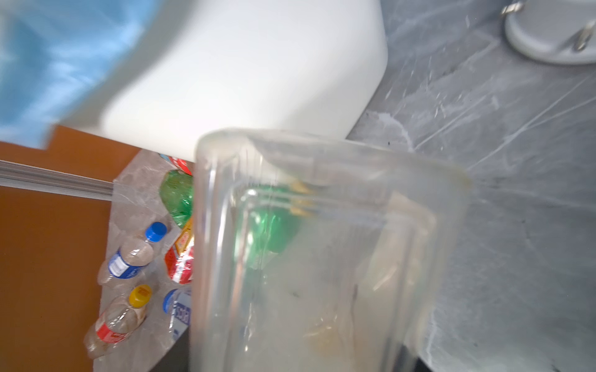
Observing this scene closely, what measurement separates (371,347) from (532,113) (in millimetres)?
201

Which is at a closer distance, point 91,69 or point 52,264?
point 91,69

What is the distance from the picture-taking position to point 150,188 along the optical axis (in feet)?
1.645

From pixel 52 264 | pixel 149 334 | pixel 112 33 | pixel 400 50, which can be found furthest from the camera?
pixel 52 264

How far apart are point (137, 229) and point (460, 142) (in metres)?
0.609

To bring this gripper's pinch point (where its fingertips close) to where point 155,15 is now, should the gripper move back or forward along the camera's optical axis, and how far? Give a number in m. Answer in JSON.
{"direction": "back", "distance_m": 0.020}

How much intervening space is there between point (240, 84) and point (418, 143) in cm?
16.7

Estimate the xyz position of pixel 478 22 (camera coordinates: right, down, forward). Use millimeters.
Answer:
(170, -134, 189)

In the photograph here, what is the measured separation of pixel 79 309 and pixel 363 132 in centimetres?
74.1

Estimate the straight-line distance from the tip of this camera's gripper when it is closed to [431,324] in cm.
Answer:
13.9

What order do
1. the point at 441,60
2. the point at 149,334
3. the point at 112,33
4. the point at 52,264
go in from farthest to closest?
the point at 52,264 > the point at 149,334 > the point at 441,60 > the point at 112,33

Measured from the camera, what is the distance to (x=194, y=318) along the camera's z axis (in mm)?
74

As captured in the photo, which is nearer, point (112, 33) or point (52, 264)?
point (112, 33)

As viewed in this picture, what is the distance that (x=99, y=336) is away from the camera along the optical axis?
0.350 m

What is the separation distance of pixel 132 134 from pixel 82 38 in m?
0.049

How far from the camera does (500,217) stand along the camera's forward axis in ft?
0.503

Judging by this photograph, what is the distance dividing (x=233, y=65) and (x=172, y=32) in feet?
0.097

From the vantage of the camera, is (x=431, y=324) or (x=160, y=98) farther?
(x=431, y=324)

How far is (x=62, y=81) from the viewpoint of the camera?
0.226 ft

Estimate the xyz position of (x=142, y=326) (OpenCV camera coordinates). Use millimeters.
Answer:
(-276, 256, 390)

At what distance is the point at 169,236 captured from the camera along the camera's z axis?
407mm

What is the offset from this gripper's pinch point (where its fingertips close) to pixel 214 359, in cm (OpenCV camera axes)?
(-2.7, 1.2, -1.7)

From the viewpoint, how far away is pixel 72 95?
73mm

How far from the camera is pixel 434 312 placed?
162 mm

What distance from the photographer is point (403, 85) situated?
215 millimetres

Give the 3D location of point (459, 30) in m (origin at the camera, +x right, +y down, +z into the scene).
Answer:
(0.159, -0.132, 0.197)

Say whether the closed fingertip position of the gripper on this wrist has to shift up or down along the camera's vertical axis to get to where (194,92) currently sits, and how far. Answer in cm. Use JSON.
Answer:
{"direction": "up", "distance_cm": 9.1}
